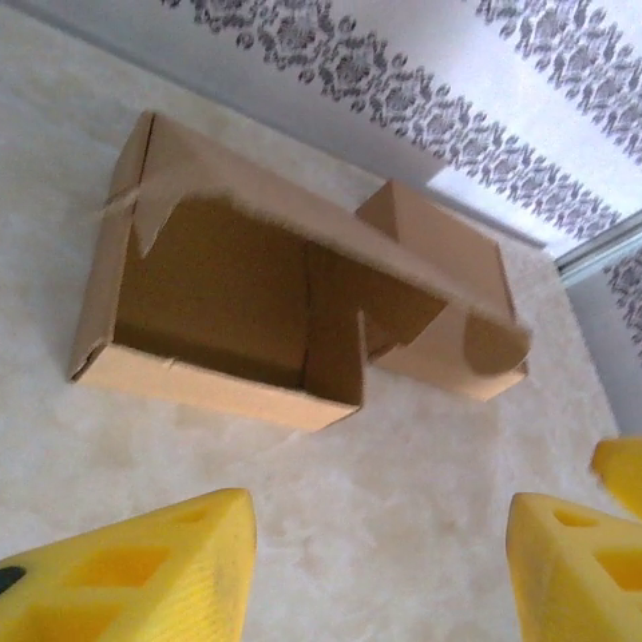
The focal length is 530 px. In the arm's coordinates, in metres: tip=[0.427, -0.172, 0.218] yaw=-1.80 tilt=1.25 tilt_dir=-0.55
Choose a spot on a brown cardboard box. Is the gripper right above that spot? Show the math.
Brown cardboard box: at (233, 286)
Where the gripper would land: (37, 630)
Gap right in the image ≈ 0.042 m
Gap up in the image ≈ 0.206 m
Image right, in the arm's axes = (cos(yaw), sin(yaw)) = (cos(-1.80), sin(-1.80)) = (-0.227, -0.974)
Image up, in the arm's axes = (-sin(yaw), cos(yaw)) = (0.974, -0.227)
Move = gap right × image right + gap up × image up = 0.042 × (-0.227, -0.974) + 0.206 × (0.974, -0.227) = (0.191, -0.088) m
New position = tip + move = (0.427, -0.172) + (0.191, -0.088) = (0.618, -0.260) m
Length of the move = √(0.191² + (-0.088)²) = 0.210 m
Lined up (within 0.02 m)? 0.210 ≥ 0.02, so no
